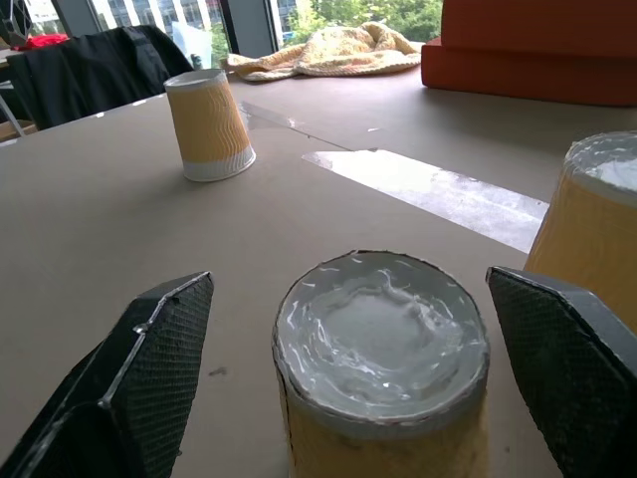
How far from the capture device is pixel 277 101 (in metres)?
0.542

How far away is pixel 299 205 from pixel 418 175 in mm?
99

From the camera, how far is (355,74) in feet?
1.966

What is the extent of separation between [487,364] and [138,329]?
0.211 ft

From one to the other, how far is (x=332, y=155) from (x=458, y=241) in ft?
0.551

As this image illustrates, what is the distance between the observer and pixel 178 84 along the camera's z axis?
331mm

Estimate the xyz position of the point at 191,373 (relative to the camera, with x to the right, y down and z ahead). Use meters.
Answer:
(-0.027, 0.029, 0.085)

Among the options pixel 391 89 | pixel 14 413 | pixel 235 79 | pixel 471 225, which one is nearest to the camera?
pixel 14 413

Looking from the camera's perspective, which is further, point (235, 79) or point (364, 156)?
point (235, 79)

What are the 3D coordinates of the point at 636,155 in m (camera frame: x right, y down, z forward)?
(0.111, -0.029, 0.133)

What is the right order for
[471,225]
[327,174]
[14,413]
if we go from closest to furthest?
[14,413] < [471,225] < [327,174]

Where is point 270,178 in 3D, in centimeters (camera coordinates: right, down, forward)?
(-3.8, -5.3, 34.7)

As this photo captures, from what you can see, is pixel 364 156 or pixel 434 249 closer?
pixel 434 249

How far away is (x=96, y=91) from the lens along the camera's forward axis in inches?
39.60

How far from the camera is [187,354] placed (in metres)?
0.083

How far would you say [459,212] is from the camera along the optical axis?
0.262 metres

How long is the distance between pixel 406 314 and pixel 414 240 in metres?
0.159

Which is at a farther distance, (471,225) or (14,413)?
(471,225)

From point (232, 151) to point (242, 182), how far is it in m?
0.030

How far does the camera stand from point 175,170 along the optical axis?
0.393m

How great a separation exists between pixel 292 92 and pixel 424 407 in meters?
0.558

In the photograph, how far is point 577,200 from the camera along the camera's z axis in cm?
13.8

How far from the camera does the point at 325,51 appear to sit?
641 mm
